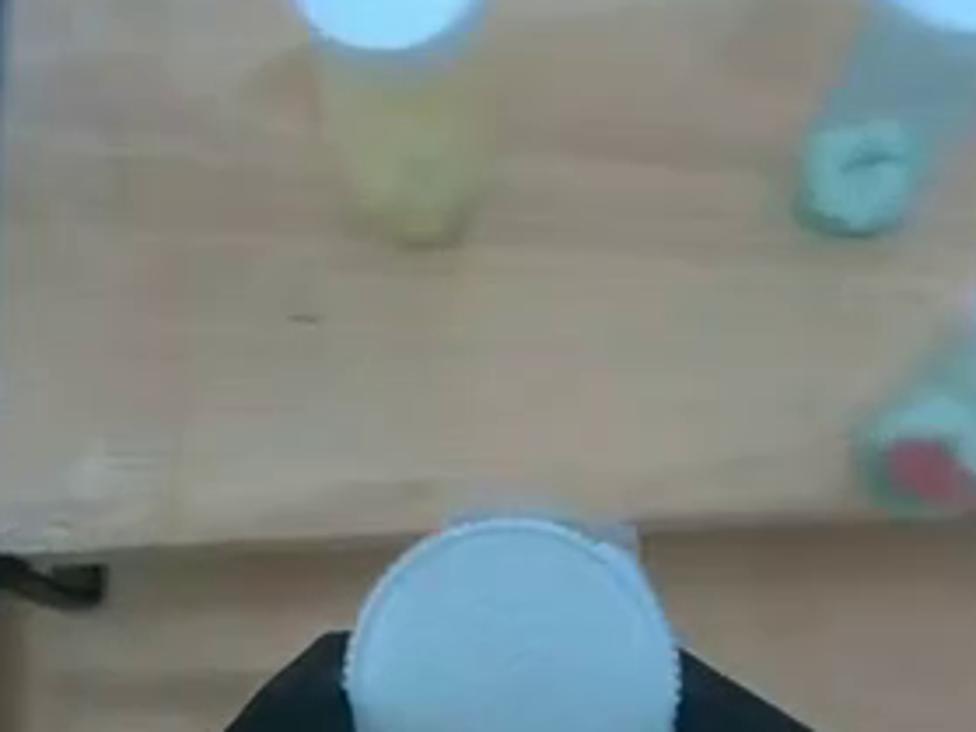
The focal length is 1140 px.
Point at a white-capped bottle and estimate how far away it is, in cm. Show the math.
Location: (512, 695)
Opposite edges: (348, 689), (680, 689)
Size in pixels = 680 - 348 = 332 px
Physical size: about 2.6 cm
Distance from the camera = focal length * physical size / size in pixels = 1140 * 2.6 / 332 = 8.9 cm
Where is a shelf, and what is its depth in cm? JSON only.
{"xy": [313, 390], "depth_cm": 21.1}
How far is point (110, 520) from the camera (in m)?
0.208
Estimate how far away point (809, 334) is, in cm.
20.7
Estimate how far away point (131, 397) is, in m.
0.213
